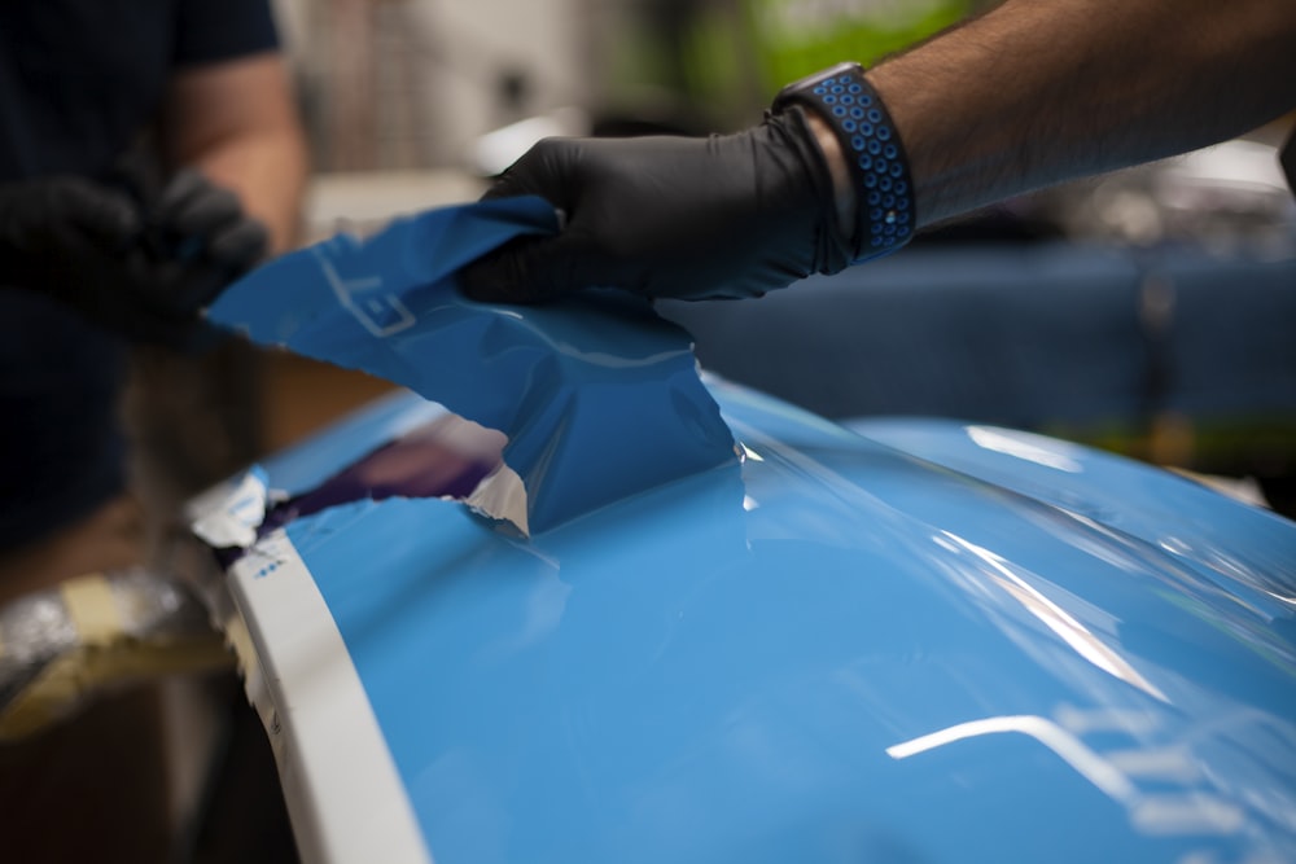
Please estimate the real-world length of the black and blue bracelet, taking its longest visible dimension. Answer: It measures roughly 7.1cm.
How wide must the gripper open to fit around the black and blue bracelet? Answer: That'd be about 2.1cm.
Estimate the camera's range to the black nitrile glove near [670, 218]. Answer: Looks like 48.1cm.
